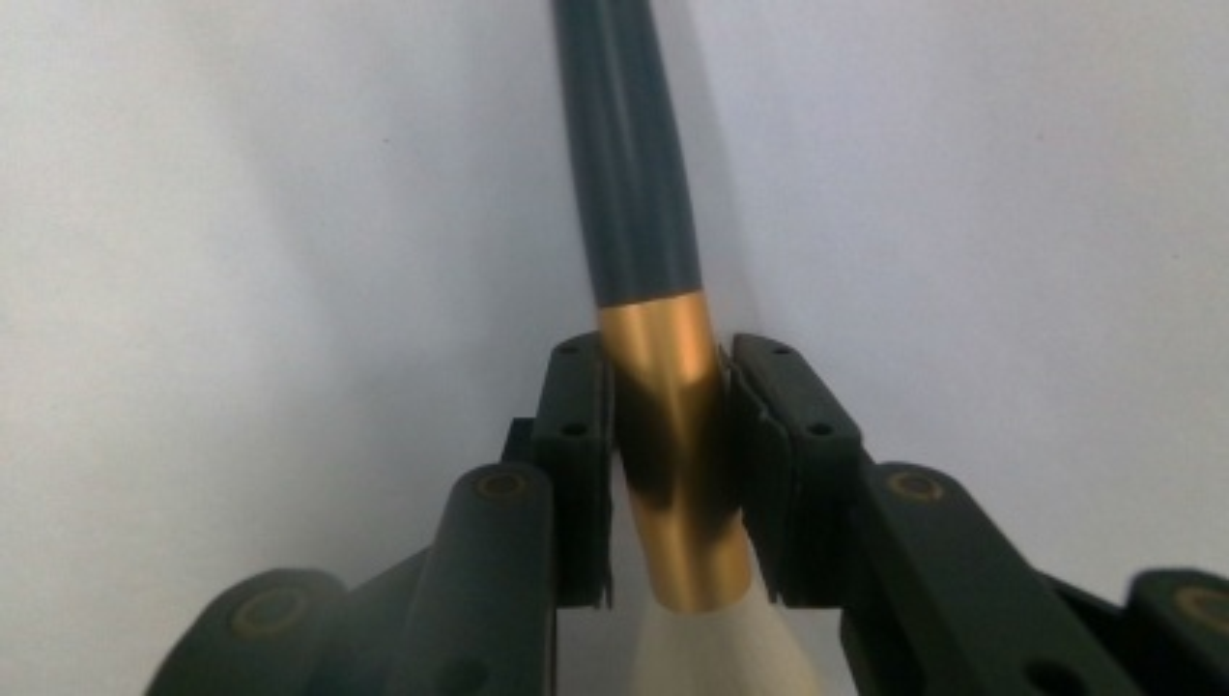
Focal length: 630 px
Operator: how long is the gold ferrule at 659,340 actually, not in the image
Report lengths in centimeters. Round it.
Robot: Tip to tip, the gold ferrule at 659,340 measures about 4 cm.
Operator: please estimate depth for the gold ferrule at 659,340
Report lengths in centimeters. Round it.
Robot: From where the picture was taken, the gold ferrule at 659,340 is about 8 cm away.
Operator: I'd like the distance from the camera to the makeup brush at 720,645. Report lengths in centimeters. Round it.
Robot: The depth at the makeup brush at 720,645 is 12 cm.
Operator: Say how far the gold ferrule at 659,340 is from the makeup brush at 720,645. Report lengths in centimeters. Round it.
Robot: The distance of the gold ferrule at 659,340 from the makeup brush at 720,645 is about 7 cm.
